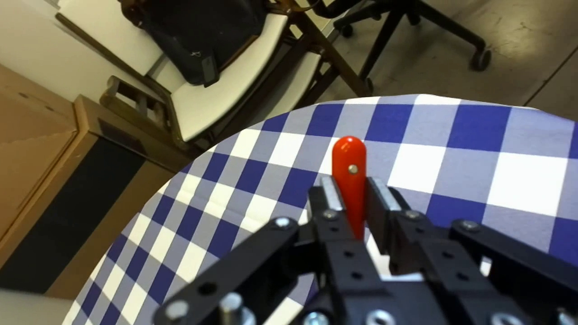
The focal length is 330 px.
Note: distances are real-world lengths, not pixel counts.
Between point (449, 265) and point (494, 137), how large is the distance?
0.222 meters

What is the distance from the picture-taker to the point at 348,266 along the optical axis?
0.092 metres

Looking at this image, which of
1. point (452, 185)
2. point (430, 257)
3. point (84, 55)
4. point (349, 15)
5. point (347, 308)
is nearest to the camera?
point (347, 308)

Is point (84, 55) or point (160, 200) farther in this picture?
point (84, 55)

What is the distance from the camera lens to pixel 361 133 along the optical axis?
0.352 meters

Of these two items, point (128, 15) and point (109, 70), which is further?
point (109, 70)

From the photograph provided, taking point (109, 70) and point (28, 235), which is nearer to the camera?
point (28, 235)

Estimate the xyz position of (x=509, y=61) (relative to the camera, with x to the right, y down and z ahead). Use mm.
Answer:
(710, -327, 1068)

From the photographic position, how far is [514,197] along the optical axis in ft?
0.797

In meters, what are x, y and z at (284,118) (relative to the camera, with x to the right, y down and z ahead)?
(-0.005, -0.059, 0.440)

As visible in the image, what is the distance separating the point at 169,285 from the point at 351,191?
1.187ft

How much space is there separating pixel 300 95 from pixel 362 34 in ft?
2.415

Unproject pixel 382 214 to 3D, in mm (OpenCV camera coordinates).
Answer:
(41, 23, 144)

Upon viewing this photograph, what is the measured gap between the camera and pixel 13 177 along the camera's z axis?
87.5 cm

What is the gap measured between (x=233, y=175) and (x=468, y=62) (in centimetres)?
105.4

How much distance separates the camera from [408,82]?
1.262 meters

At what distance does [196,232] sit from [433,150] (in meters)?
0.317

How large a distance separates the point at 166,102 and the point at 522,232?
1.049 m

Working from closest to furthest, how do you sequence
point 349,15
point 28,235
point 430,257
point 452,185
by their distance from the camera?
point 430,257, point 452,185, point 28,235, point 349,15

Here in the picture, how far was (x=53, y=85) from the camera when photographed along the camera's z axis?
1020mm

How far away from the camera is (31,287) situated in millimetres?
984

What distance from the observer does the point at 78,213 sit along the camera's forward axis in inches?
37.96

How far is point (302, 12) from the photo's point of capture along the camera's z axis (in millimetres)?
861
